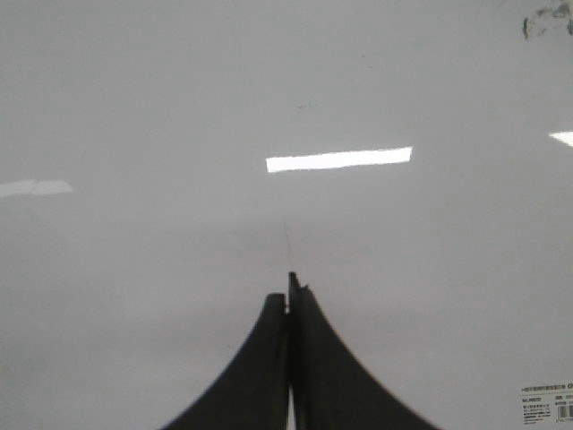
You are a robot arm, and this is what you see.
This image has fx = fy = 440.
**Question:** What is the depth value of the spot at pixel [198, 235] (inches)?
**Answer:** Around 12.3 in.

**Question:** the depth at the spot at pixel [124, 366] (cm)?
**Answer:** Around 31.9 cm.

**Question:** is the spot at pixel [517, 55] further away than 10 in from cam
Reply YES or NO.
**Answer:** YES.

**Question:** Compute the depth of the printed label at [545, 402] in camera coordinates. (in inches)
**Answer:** Around 11.5 in.

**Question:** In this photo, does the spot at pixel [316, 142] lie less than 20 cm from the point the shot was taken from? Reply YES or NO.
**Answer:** NO.

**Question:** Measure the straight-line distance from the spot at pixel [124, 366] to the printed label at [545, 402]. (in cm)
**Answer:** Around 28.9 cm.

